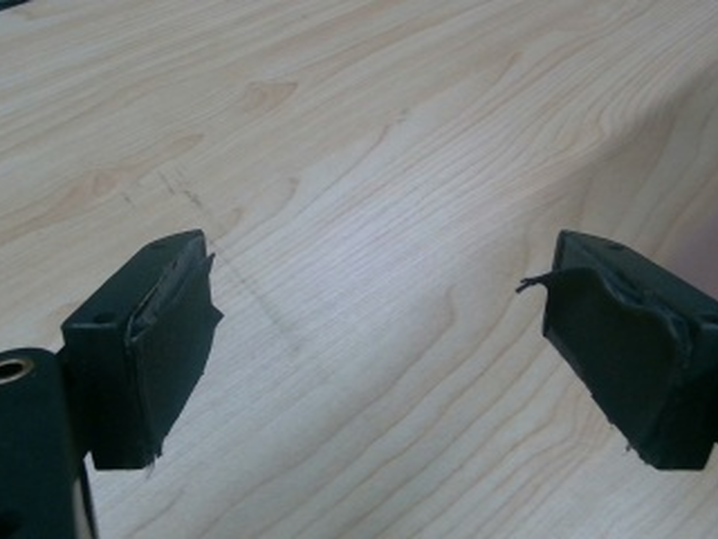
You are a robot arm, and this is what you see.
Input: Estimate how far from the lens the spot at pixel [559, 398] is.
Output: ~197 millimetres
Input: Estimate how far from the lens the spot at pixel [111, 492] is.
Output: ~169 millimetres
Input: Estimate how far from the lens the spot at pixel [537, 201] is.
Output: ~252 millimetres
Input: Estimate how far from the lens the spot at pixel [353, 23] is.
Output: ~327 millimetres
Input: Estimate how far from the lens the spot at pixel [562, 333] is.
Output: ~100 millimetres
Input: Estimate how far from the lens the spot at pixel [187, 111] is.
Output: ~275 millimetres
